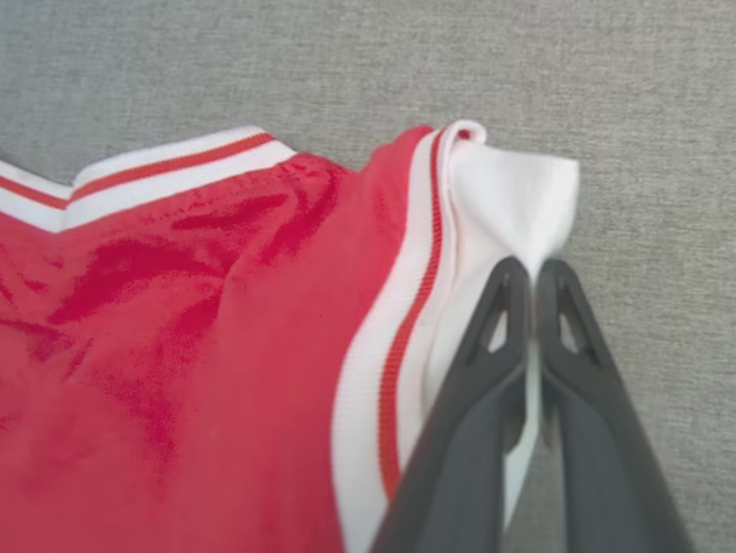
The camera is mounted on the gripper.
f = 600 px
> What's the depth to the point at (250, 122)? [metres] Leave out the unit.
0.192
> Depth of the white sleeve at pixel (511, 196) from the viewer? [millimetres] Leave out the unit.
107
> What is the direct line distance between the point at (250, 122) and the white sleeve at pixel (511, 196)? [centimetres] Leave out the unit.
11.0
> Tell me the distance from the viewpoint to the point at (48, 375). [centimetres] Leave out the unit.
19.7
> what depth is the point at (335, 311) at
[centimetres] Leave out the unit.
16.1
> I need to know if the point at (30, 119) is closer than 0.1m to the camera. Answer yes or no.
no
